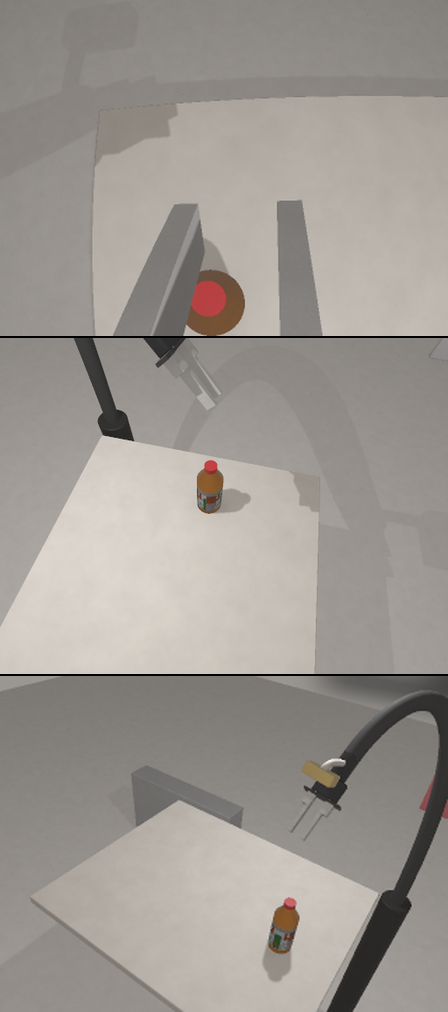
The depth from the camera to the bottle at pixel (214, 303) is 1 foot.
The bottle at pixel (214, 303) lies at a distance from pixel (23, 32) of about 6 feet.
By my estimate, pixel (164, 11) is 6 feet from the camera.
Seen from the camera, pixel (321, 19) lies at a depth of 6 feet.
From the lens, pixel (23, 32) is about 6 feet away.
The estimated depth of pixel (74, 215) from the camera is 4 feet.
